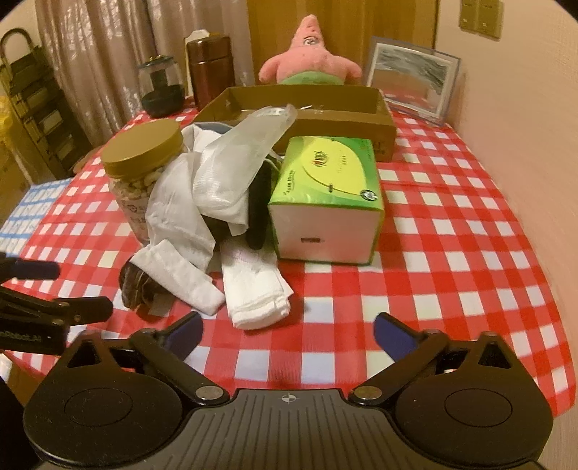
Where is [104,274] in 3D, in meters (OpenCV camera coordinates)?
(-0.233, 0.031, 0.286)

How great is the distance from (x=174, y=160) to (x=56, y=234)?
0.319 metres

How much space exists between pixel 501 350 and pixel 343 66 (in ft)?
2.122

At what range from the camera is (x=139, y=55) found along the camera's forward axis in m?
1.163

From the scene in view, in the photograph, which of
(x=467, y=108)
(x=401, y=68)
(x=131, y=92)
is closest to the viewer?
(x=467, y=108)

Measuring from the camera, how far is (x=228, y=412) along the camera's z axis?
0.050m

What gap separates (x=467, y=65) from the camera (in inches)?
14.97

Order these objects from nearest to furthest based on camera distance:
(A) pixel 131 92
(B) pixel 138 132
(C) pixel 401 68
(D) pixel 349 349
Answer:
(D) pixel 349 349
(B) pixel 138 132
(C) pixel 401 68
(A) pixel 131 92

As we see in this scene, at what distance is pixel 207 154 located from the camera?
257 mm

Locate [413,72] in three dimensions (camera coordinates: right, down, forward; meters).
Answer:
(0.279, -0.394, 0.458)

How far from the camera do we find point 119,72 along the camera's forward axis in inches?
50.21

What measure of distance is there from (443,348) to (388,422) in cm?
4.1

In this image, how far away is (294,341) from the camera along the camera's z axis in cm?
22.5

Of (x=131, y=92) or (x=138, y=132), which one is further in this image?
(x=131, y=92)

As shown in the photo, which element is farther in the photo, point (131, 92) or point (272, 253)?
point (131, 92)

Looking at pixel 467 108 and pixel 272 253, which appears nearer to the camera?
pixel 272 253

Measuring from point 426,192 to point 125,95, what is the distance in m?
2.005

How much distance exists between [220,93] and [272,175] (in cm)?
46.5

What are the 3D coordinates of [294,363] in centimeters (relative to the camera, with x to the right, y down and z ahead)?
(0.6, 9.5, 21.2)

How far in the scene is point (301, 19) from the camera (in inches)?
19.95

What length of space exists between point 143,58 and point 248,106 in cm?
132.7

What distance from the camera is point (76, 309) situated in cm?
13.2

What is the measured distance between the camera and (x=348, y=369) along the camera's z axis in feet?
0.672
